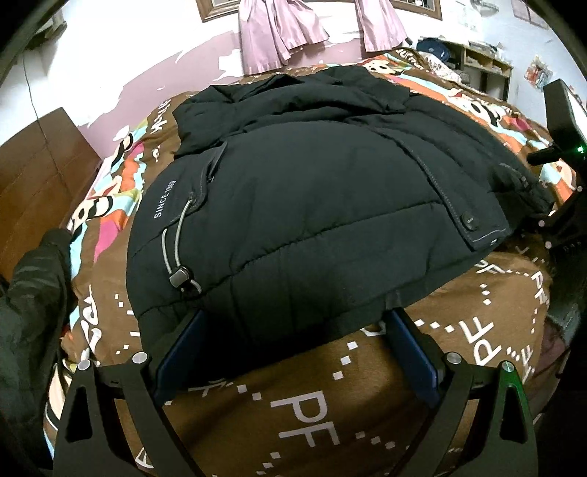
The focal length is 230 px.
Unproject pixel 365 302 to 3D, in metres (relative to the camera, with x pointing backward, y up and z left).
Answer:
(-0.099, -0.026, -0.033)

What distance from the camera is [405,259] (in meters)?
0.10

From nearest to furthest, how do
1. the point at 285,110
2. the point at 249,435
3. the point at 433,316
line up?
the point at 249,435
the point at 433,316
the point at 285,110

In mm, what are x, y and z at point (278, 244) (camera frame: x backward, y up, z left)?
(-109, 1, 8)

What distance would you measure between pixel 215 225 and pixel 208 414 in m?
0.10

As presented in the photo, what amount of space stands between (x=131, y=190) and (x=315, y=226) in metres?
0.58

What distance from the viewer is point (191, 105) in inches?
15.81

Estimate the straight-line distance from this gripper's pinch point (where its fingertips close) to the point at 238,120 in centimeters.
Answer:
31.6

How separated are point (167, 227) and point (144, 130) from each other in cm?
88.0

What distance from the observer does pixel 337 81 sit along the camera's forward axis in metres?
0.43

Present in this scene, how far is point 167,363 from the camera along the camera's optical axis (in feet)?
0.21

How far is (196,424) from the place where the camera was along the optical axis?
78mm

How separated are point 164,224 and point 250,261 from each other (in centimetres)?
6.8

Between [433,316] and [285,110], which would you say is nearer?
[433,316]

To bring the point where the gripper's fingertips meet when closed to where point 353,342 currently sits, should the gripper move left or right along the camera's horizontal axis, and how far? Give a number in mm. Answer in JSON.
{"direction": "right", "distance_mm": 30}

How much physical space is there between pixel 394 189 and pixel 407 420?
0.12m

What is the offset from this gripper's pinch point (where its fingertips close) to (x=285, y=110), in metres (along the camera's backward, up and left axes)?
(-0.177, 0.249, 0.014)

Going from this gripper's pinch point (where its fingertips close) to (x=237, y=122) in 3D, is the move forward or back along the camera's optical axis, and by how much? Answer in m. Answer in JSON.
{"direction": "forward", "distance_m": 0.181}

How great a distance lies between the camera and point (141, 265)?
118 mm

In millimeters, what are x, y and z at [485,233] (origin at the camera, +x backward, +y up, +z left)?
(-102, 9, -119)

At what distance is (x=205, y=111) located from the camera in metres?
0.37

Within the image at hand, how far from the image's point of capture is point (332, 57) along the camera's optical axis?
0.96 m

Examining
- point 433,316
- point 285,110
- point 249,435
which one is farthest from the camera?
point 285,110

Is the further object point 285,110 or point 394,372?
point 285,110

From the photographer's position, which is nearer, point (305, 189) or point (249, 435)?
point (249, 435)

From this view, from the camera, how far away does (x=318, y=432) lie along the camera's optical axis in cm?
7.3

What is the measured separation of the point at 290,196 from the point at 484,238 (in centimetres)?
12.1
